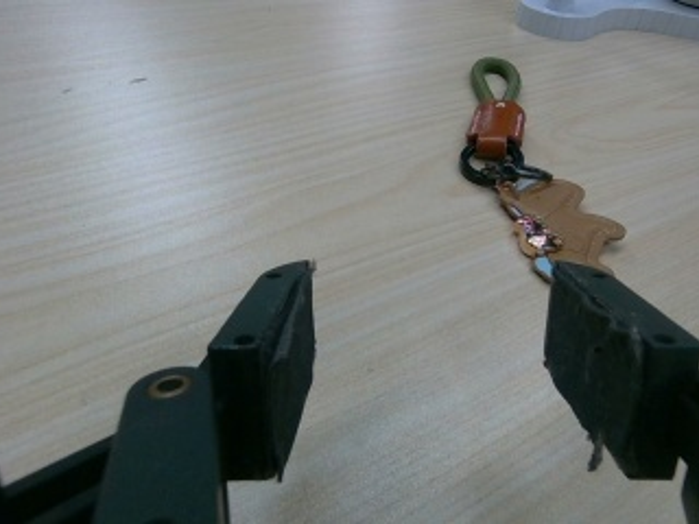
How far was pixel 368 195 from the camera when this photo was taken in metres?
0.19

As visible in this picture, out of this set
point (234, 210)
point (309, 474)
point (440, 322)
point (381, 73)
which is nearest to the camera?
point (309, 474)

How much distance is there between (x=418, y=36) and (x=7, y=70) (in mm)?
233

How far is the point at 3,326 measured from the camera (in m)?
0.15

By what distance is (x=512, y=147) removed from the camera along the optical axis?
7.93 inches

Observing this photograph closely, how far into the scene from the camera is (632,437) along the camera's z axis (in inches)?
2.62

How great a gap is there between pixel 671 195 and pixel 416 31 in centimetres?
20.0

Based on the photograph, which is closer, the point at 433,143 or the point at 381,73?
the point at 433,143

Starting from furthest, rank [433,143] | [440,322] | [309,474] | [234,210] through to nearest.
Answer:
1. [433,143]
2. [234,210]
3. [440,322]
4. [309,474]

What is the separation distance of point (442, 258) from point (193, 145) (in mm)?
122

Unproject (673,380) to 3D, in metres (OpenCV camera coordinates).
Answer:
(0.046, 0.017, 0.063)

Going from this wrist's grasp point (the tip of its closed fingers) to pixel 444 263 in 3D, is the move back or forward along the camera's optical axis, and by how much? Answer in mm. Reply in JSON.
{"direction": "forward", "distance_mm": 53}

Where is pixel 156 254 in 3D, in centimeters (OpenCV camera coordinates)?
(-6.5, -0.3, 16.6)

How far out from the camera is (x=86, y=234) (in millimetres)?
173

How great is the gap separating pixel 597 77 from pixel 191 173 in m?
0.24

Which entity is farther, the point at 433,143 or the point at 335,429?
the point at 433,143

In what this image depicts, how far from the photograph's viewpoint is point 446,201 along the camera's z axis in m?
0.19

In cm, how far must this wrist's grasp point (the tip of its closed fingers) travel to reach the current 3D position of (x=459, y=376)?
3.6

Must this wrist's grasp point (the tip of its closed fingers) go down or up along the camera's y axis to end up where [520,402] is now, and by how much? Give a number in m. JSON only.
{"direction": "down", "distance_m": 0.033}

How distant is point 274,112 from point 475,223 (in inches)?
4.62

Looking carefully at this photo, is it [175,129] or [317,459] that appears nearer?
[317,459]

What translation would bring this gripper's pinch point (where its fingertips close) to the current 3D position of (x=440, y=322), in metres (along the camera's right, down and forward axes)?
(0.008, 0.012, 0.035)

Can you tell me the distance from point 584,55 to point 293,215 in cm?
24.1

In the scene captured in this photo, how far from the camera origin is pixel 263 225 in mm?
177

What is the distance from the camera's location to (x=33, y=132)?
8.54 inches

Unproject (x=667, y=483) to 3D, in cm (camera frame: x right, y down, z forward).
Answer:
(8.0, 5.6, 11.1)

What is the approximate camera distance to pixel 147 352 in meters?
0.14
